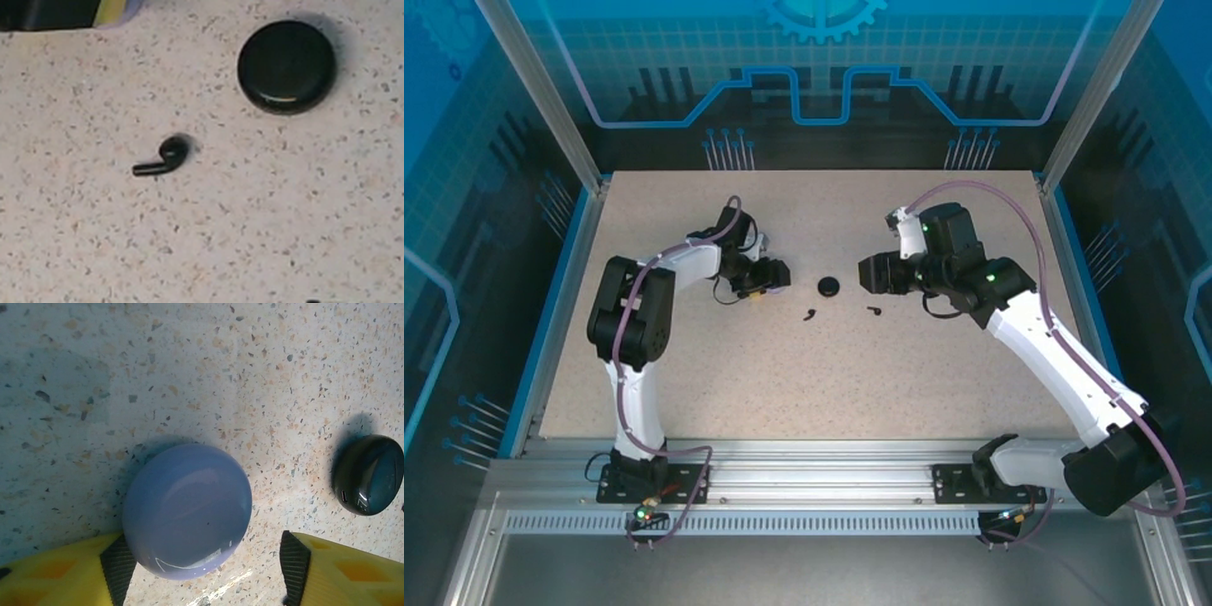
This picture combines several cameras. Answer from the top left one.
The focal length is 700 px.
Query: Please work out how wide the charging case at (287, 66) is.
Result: 4.8 centimetres
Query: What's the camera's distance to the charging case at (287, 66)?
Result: 34.0 centimetres
